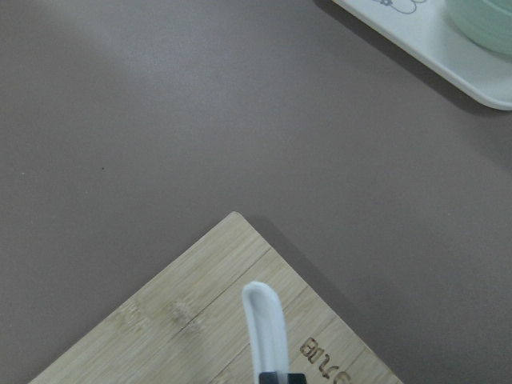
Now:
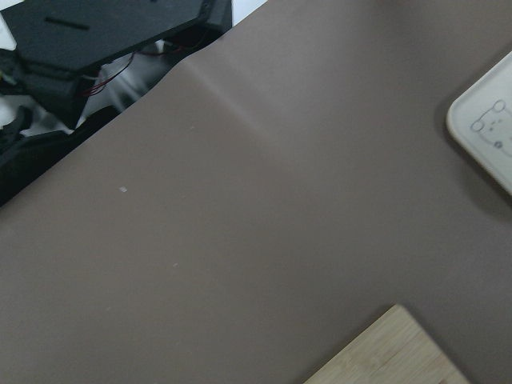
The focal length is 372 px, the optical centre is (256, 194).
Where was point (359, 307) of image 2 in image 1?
[169, 226]
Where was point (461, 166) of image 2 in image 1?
[331, 27]
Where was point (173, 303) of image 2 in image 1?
out of view
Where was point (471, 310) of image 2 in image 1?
[365, 219]
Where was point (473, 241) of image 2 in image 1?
[358, 118]
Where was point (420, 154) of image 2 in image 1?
[271, 16]
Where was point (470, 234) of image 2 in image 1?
[352, 109]
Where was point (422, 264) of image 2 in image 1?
[277, 155]
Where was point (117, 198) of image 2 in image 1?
out of view
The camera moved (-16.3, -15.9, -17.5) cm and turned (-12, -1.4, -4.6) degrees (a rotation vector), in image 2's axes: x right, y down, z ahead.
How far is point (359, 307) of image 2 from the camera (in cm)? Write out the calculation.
In image 1: (169, 226)
Lens distortion: small
Corrected for the turn = (169, 226) rotated by (12, 1.4, 4.6) degrees = (179, 141)
Parallax in x = 179 − 359 = -180 px
Pixels from centre = 179 − 256 = -77 px
Depth = (focal length × move right − pixels from centre × move ahead) ÷ parallax = (372 × (-16.3) − (-77) × (-17.5)) ÷ (-180) = (-6063.6 − 1347.5) ÷ (-180) = -7411.1 ÷ (-180) = 41.2 cm
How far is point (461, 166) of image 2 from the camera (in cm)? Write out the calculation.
In image 1: (331, 27)
Lens distortion: small
Corrected for the turn = (331, 27) rotated by (12, 1.4, 4.6) degrees = (369, -71)
Parallax in y = -71 − 166 = -237 px
Pixels from centre = -71 − 194 = -265 px
Depth = (focal length × move down − pixels from centre × move ahead) ÷ parallax = (372 × (-15.9) − (-265) × (-17.5)) ÷ (-237) = (-5914.8 − 4637.5) ÷ (-237) = -10552.3 ÷ (-237) = 44.5 cm
